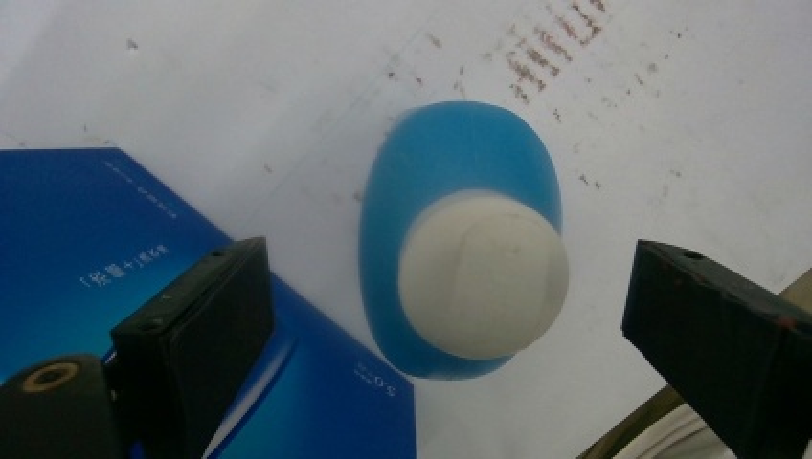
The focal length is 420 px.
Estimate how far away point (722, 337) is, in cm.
7.0
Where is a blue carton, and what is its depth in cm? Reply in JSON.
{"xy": [102, 234], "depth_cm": 18.2}
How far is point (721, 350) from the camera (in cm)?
7.1
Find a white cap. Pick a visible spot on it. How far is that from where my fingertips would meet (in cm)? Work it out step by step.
Where the fingertips would meet: pixel (443, 254), depth: about 11.2 cm
White cap: pixel (483, 276), depth: about 7.1 cm
Forward = object depth - fingertip depth = 7.1 - 11.2 = -4.1 cm
Right of the fingertips: about 0.3 cm
Down from the fingertips: about 0.1 cm
Distance = sqrt(forward^2 + right^2 + down^2) = sqrt((-4.1)^2 + 0.3^2 + 0.1^2) = 4.1 cm
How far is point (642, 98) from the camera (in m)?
0.255
